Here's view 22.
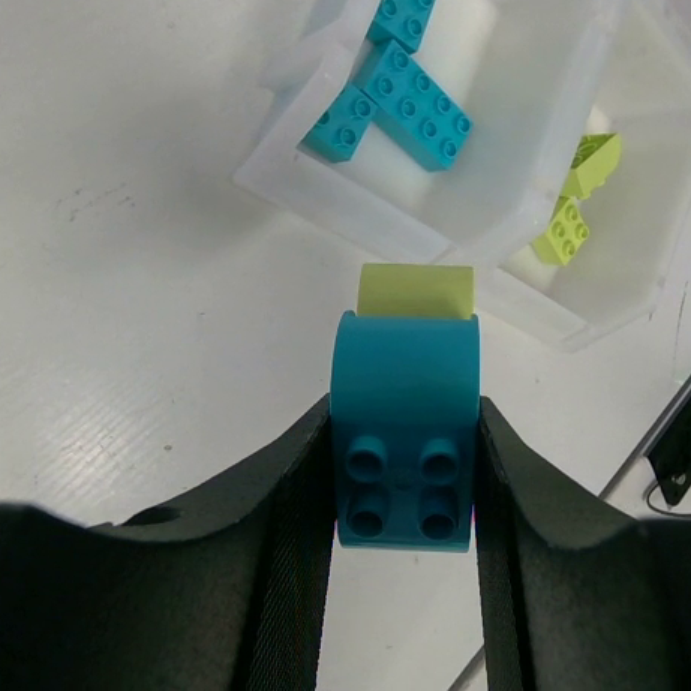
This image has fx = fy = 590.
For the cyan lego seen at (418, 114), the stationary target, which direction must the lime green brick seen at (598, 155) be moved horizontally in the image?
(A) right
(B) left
(B) left
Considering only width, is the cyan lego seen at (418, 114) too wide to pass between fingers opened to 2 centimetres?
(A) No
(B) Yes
(B) Yes
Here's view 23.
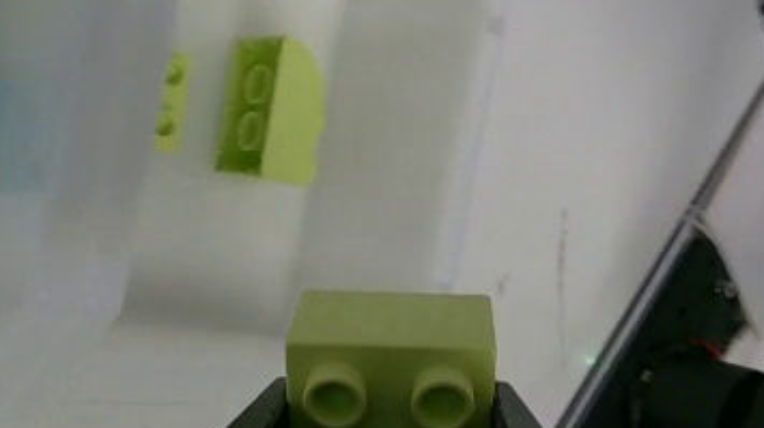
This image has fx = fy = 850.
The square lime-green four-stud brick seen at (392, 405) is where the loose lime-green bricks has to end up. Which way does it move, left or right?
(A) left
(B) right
(B) right
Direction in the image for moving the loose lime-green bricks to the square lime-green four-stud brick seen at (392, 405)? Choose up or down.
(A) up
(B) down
(B) down
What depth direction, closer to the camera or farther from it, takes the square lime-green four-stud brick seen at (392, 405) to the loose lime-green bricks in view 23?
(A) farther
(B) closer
(A) farther
